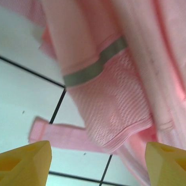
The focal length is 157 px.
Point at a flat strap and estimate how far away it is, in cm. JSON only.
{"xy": [61, 136], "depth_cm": 18.9}
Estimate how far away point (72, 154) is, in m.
0.197
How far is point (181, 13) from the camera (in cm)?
10.7
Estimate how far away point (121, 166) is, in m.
0.233
